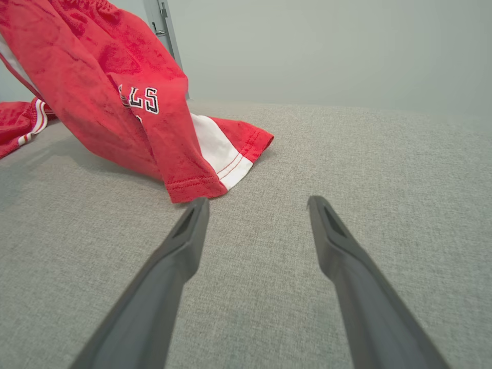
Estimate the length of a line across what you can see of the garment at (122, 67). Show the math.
Physical size ~ 12.1 cm
Opposite edges: (68, 129), (153, 33)
Size in pixels = sqrt((153 - 68)**2 + (129 - 33)**2) = 128 px
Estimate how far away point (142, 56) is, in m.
0.241
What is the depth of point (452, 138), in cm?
26.7
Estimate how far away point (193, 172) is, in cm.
19.8
